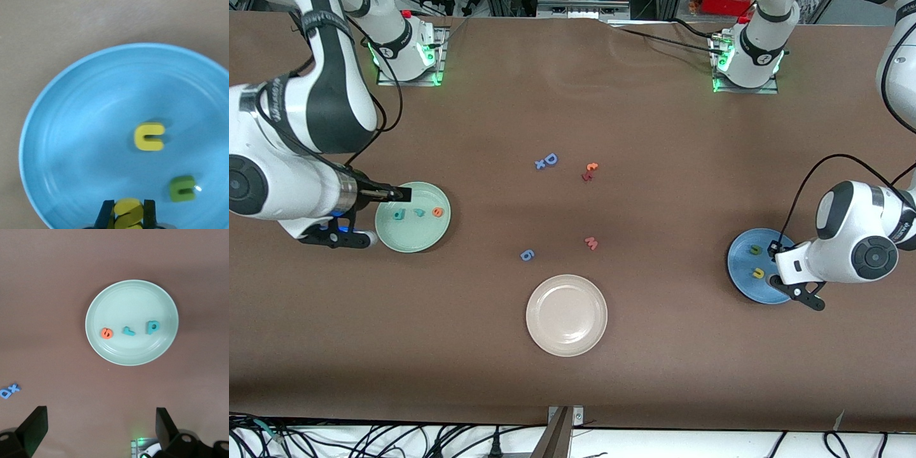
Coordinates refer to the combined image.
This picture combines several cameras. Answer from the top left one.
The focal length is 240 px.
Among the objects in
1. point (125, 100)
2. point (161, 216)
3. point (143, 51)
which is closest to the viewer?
point (143, 51)

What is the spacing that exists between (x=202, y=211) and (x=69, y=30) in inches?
7.60

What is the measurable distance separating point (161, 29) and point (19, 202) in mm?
197

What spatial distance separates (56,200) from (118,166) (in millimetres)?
60

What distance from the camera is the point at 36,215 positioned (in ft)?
0.751

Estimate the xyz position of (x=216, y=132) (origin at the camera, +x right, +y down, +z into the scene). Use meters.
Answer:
(0.086, 0.015, 0.189)

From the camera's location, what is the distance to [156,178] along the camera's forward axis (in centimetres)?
20.5

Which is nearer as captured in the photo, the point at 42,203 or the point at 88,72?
the point at 88,72

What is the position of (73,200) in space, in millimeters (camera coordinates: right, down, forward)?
(-35, 76, 208)

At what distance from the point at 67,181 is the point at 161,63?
0.410 feet

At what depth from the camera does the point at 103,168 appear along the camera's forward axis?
0.205 metres

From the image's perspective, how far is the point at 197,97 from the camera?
0.183 m

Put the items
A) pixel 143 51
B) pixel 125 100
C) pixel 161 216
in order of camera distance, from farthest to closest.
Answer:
pixel 161 216, pixel 125 100, pixel 143 51

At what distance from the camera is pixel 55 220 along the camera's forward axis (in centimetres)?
20.3

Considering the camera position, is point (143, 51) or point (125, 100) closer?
point (143, 51)

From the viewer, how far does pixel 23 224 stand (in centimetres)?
23.2

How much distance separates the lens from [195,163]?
20.0 centimetres

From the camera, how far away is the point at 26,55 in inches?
7.41

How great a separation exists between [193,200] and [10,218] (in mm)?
174

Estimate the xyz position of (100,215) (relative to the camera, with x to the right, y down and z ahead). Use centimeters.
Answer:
(-0.8, 6.0, 13.8)

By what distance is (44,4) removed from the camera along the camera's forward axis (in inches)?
6.99

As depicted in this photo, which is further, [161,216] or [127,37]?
[161,216]

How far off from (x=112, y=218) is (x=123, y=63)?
0.352 feet
